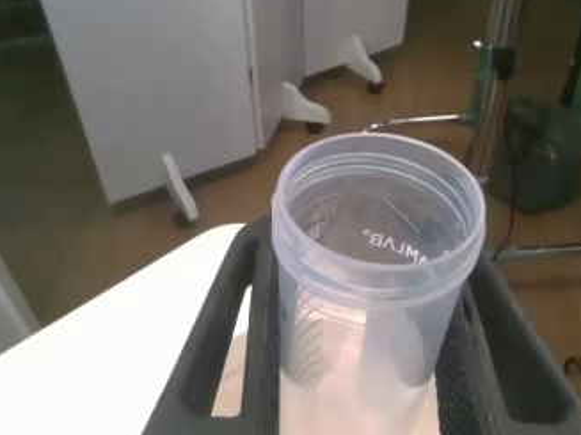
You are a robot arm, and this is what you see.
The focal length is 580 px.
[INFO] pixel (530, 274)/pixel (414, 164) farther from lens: pixel (530, 274)
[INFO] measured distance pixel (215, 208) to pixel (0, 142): 73.4 cm
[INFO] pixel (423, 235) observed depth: 11.8 cm
